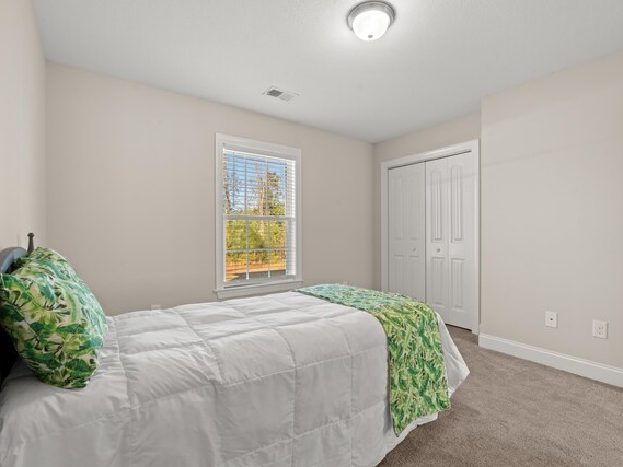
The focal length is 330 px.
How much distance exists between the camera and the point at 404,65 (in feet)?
8.83

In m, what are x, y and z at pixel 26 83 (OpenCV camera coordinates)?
(-1.69, -0.89, 1.99)

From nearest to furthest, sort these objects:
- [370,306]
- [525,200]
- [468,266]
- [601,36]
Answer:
1. [370,306]
2. [601,36]
3. [525,200]
4. [468,266]

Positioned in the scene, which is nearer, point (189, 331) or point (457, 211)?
point (189, 331)

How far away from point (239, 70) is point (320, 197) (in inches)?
76.9

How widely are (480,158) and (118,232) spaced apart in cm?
376

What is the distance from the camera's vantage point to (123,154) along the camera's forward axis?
3.00 meters

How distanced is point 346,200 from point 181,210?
7.51 feet

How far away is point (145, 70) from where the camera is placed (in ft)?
9.30

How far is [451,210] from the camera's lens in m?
3.97

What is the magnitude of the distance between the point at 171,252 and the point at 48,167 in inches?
46.1

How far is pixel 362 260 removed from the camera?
4.88 m

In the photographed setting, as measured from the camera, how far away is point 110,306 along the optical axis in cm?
295

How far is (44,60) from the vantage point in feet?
8.63

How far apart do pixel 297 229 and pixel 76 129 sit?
2.39 meters

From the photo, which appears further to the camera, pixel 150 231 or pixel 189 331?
pixel 150 231

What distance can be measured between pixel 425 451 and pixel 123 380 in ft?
5.03

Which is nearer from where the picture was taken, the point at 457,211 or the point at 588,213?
the point at 588,213

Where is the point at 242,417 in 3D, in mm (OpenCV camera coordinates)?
(-256, 688, 1226)

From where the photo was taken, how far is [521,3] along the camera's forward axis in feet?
6.41

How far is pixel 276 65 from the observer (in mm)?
2724

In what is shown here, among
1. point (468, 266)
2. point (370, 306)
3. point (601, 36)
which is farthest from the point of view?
point (468, 266)

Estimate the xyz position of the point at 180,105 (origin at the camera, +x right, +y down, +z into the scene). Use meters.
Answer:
(-1.30, -1.27, 3.28)
